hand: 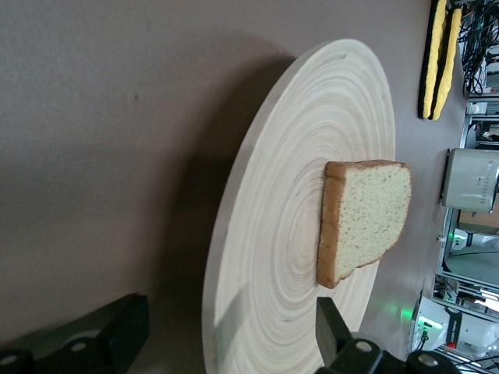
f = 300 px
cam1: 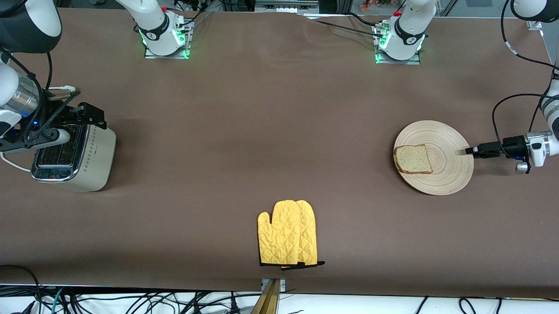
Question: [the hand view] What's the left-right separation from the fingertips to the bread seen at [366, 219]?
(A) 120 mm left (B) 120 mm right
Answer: (B)

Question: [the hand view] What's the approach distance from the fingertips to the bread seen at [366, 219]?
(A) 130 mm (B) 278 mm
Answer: (A)

